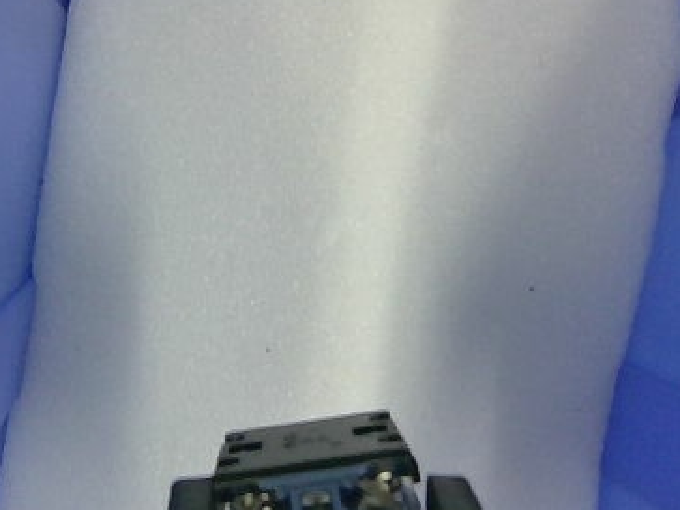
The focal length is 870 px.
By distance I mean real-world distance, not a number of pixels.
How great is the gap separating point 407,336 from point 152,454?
8.0cm

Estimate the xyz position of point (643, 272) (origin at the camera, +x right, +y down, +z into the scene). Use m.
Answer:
(0.088, 0.005, 0.265)

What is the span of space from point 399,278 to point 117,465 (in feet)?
0.313

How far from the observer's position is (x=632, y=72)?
258 mm

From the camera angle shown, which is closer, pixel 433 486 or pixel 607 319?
pixel 433 486

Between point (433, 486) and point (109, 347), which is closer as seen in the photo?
point (433, 486)

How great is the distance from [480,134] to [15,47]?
0.133 metres

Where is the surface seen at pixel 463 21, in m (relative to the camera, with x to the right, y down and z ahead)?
(0.035, -0.066, 0.247)

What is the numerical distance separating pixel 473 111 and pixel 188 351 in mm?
105

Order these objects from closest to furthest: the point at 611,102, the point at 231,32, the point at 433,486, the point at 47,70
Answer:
the point at 433,486 → the point at 47,70 → the point at 231,32 → the point at 611,102

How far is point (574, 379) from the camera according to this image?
0.266 metres

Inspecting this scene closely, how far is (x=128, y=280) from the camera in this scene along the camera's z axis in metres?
0.236

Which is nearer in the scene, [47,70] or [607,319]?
[47,70]

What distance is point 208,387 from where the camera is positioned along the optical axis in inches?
9.63

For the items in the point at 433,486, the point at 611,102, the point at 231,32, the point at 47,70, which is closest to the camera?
the point at 433,486

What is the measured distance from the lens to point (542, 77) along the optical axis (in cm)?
25.3

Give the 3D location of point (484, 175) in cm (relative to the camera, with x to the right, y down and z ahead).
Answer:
(4.1, -2.3, 25.4)

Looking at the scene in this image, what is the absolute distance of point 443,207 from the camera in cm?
25.2

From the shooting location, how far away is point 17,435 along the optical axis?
0.234m

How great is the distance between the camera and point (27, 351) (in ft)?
0.760

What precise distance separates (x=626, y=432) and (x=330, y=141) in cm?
11.9

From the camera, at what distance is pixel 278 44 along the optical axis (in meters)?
0.237

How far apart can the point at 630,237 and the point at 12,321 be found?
175 mm
